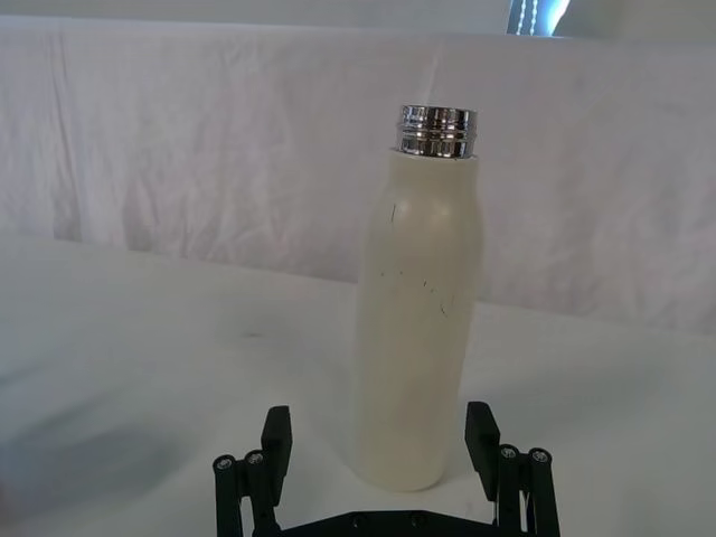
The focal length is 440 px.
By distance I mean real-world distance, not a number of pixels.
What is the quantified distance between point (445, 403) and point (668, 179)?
0.44m

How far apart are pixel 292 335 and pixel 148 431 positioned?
0.17 m

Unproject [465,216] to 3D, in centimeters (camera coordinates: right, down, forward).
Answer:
(5.5, -3.1, 23.2)

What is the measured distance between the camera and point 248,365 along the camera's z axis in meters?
0.40

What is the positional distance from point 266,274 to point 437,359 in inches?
15.39

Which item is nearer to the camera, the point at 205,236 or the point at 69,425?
the point at 69,425

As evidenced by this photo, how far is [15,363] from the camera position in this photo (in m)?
0.38

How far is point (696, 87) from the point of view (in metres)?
0.47

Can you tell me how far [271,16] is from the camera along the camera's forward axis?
25.77 inches

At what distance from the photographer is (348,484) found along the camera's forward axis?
27.9cm

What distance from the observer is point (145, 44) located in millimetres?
589

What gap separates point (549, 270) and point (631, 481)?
32.7cm

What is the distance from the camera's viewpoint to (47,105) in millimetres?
654

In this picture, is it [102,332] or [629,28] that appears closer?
[102,332]

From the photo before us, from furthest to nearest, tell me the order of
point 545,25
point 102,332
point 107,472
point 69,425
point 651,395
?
point 545,25
point 102,332
point 651,395
point 69,425
point 107,472

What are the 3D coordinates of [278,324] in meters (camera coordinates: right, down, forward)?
(-0.090, 0.053, 0.472)

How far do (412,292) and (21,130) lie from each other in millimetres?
747

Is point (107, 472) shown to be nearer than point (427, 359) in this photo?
No

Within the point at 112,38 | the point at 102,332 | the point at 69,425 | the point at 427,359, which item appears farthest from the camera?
the point at 112,38

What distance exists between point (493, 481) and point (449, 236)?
0.12 meters

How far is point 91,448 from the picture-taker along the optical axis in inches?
11.61

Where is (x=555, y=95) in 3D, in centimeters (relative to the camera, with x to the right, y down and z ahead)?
(22.3, -20.8, 50.5)

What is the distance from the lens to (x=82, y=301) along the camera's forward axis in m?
0.49
